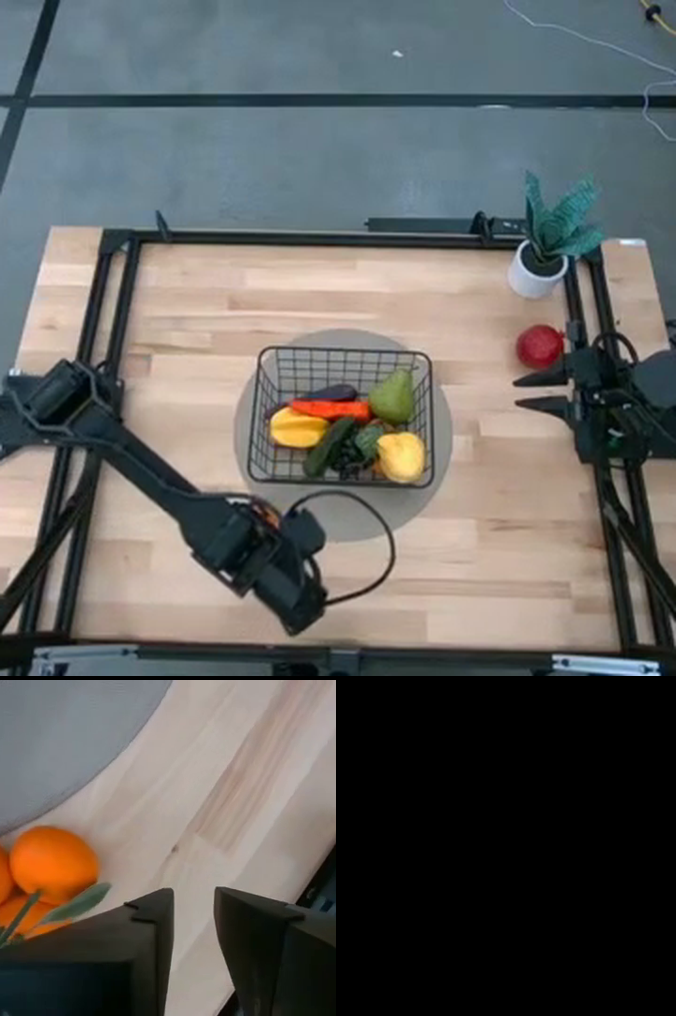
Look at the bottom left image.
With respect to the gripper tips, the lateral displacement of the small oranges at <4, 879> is 8.8 centimetres left.
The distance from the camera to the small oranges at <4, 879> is 14.6 centimetres.
